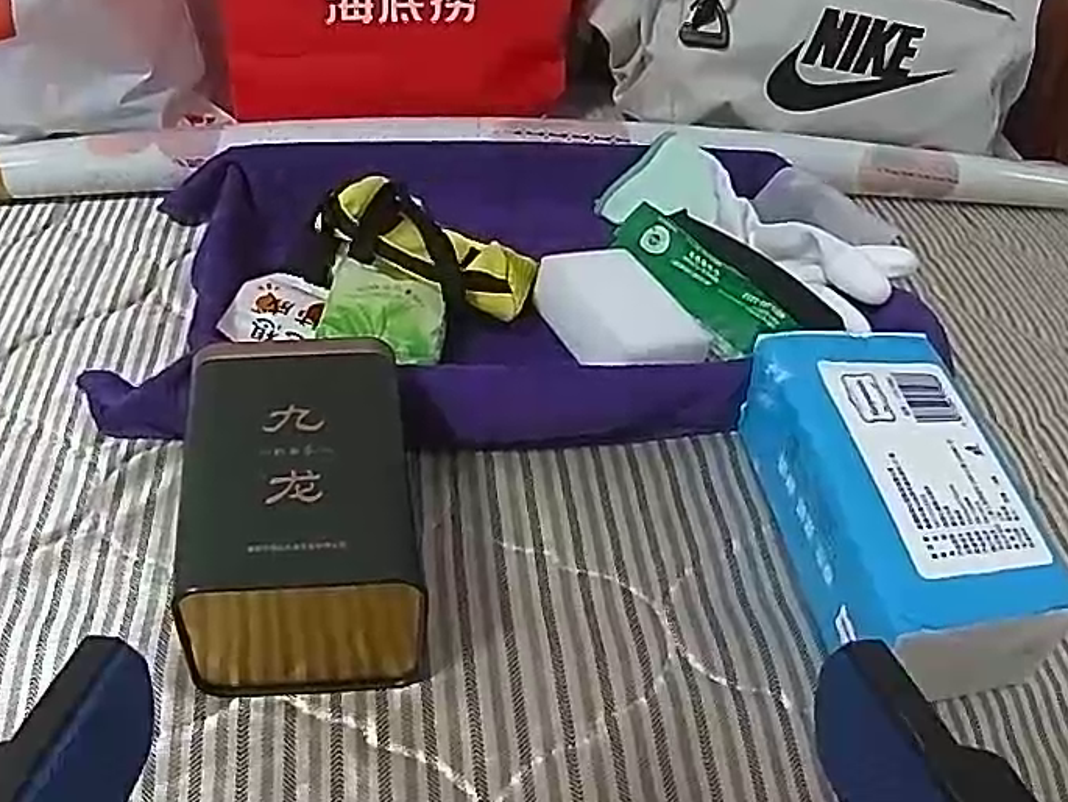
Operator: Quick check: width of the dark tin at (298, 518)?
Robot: Around 7.9 centimetres
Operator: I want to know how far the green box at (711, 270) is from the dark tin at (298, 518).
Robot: Around 27.4 centimetres
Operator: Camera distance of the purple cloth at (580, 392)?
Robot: Around 40.3 centimetres
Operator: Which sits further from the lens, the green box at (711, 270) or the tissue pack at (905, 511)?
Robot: The green box
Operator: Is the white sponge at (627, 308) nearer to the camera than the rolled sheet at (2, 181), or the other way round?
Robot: The white sponge
